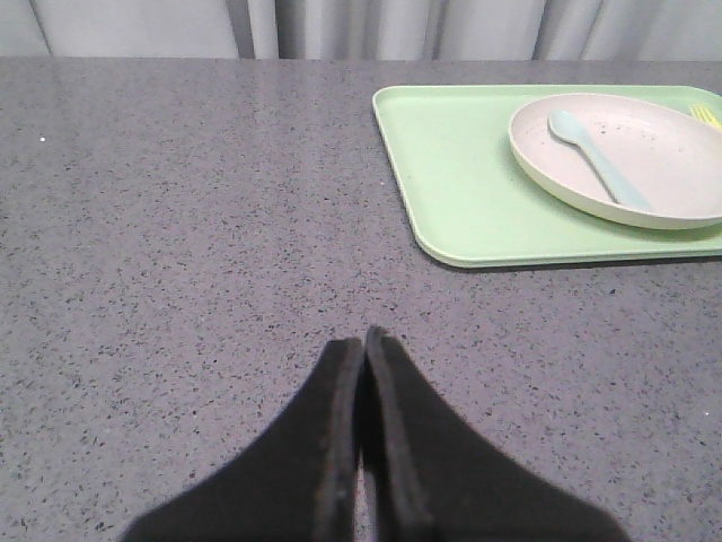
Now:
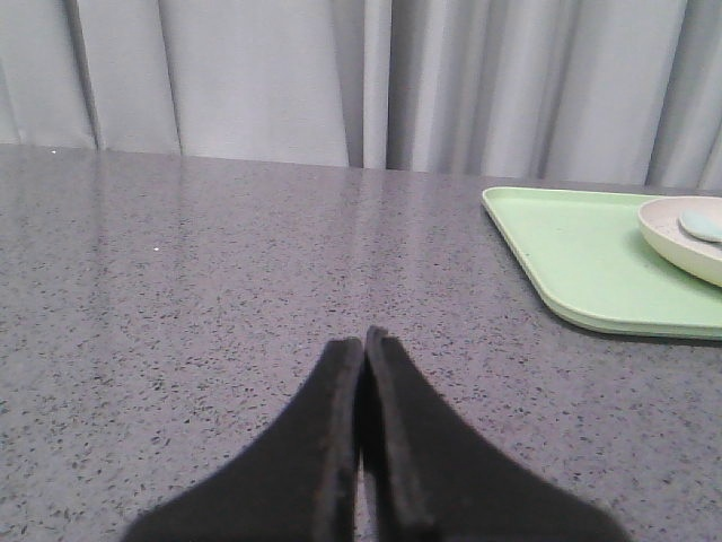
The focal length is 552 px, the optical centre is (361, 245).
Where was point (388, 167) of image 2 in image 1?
[281, 55]
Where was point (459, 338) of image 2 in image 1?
[342, 289]
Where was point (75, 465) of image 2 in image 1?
[22, 473]
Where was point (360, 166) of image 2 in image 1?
[251, 56]
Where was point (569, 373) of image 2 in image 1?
[429, 315]
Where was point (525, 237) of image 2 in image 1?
[410, 152]
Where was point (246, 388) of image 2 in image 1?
[157, 373]
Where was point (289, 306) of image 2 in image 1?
[188, 271]
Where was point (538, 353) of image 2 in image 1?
[407, 297]
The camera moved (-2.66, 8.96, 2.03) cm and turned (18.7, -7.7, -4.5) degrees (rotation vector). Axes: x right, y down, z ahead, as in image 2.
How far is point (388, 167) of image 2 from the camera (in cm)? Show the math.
Same point in image 1: (281, 55)
Lens distortion: small
Corrected for the turn = (281, 55) rotated by (-18.7, 7.7, 4.5) degrees = (366, 241)
Shift in y = 241 - 167 = 74 px
Pixels from centre = 241 - 245 = -4 px
Depth = (focal length · move down - pixels from centre · move ahead) / shift = (552 · 8.96 - (-4) · 2.03) / 74 = (4945.92 - (-8.12)) / 74 = 4954.04 / 74 = 66.9 cm
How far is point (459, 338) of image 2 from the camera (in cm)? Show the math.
Same point in image 1: (342, 289)
Lens distortion: small
Corrected for the turn = (342, 289) rotated by (-18.7, 7.7, 4.5) degrees = (407, 484)
Shift in y = 484 - 338 = 146 px
Pixels from centre = 484 - 245 = 239 px
Depth = (focal length · move down - pixels from centre · move ahead) / shift = (552 · 8.96 - 239 · 2.03) / 146 = (4945.92 - 485.17) / 146 = 4460.75 / 146 = 30.6 cm
